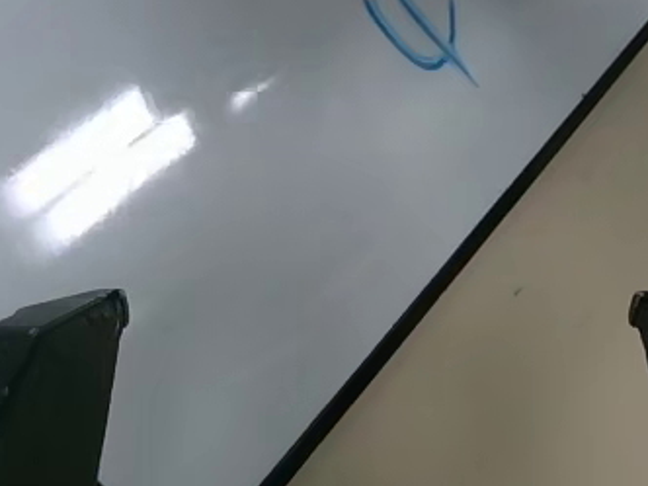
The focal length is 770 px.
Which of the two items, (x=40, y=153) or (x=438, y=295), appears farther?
(x=438, y=295)

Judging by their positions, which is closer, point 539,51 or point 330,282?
point 330,282

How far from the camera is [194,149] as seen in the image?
6.73 inches

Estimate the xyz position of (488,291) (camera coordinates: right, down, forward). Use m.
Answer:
(0.041, 0.012, 0.193)

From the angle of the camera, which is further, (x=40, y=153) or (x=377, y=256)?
(x=377, y=256)

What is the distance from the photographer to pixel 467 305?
0.624 feet

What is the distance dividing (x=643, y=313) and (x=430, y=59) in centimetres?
11.8

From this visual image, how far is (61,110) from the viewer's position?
0.526ft

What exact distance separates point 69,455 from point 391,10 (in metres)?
0.156

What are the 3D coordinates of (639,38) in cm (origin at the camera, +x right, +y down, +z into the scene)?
(10.0, -6.5, 24.5)

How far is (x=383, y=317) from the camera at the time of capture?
181 millimetres

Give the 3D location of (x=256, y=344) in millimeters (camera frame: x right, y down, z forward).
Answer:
(-14, 22, 167)

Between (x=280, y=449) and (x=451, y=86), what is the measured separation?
105 millimetres

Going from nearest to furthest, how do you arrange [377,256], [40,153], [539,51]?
[40,153], [377,256], [539,51]

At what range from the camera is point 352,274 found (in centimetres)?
18.1

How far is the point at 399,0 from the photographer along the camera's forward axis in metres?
0.206

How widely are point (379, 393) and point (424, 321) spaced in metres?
0.022

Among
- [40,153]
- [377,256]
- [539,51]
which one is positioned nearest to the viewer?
[40,153]

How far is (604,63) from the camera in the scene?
0.235 m

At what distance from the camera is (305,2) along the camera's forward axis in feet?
0.634

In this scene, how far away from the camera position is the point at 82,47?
166mm

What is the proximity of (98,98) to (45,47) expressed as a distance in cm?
1.5

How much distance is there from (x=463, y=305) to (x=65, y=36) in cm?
11.0
